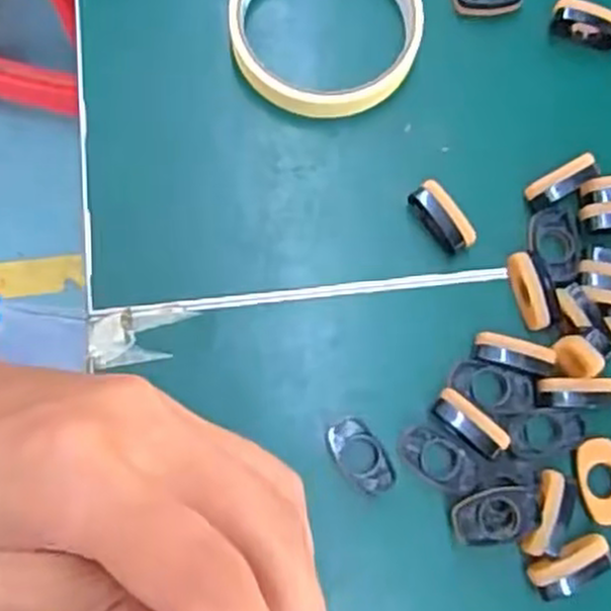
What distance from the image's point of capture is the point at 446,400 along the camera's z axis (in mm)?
326

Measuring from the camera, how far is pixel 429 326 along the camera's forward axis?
34.6cm

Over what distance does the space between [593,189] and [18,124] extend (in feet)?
3.176

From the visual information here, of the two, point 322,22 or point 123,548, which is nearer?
point 123,548

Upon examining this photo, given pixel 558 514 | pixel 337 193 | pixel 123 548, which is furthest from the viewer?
pixel 337 193

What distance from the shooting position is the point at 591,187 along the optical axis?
34.3 cm

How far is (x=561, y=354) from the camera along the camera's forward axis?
1.079 feet

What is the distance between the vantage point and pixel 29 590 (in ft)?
0.607

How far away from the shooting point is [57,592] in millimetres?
187

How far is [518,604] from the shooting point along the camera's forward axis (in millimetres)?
331

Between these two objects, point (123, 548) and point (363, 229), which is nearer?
point (123, 548)

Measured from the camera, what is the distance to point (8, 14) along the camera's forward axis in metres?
1.123

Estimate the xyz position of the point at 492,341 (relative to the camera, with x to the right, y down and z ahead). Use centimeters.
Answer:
(7.6, 1.4, 32.9)

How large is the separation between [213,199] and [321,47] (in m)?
0.092

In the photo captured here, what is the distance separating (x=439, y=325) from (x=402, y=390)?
32 millimetres

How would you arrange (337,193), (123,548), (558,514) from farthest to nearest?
(337,193) > (558,514) > (123,548)

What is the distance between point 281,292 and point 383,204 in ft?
0.197

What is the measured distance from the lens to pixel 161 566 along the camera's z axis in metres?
0.160

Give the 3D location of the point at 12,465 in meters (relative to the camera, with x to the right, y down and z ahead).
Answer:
(-0.060, 0.032, 0.172)

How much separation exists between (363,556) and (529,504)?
2.81 inches

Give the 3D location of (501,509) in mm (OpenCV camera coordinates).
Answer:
(76, 77, 320)

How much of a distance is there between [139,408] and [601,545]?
0.210 m

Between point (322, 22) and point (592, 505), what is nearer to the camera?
point (592, 505)
